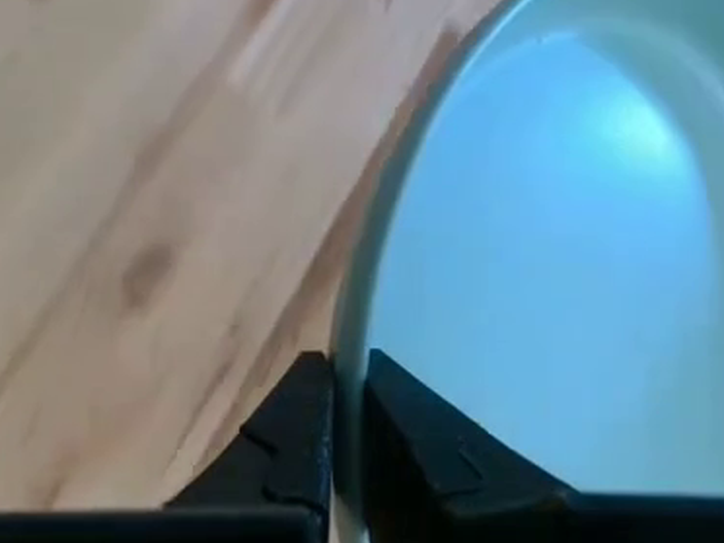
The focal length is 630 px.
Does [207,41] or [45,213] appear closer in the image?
[45,213]

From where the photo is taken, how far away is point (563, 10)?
0.143 metres

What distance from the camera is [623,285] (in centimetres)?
16.9

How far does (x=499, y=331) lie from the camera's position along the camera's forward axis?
0.475 feet

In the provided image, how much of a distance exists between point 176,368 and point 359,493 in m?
0.210

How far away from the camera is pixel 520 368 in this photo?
0.149 meters

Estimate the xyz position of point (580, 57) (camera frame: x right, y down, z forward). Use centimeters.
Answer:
(5.0, -5.0, 15.4)

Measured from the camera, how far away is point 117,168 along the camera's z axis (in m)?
0.293

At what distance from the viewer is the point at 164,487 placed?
27.1cm

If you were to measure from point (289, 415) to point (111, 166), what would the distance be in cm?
25.1

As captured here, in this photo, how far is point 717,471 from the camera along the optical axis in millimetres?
187

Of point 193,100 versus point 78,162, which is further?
point 193,100

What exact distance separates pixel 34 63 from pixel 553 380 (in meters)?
0.276

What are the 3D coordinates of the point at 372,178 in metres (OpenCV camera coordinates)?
(0.005, -0.050, 0.340)

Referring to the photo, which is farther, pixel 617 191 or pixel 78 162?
pixel 78 162

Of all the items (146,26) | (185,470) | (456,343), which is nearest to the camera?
(456,343)

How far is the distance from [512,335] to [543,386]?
0.016 metres

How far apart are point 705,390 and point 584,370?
4.9 cm

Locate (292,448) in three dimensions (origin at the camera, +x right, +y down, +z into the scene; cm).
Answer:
(-0.8, 2.0, 7.0)

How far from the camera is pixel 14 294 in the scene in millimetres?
265

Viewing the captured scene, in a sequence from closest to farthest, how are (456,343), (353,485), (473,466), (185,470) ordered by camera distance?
(473,466) → (353,485) → (456,343) → (185,470)

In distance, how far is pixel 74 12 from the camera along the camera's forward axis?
0.302 m
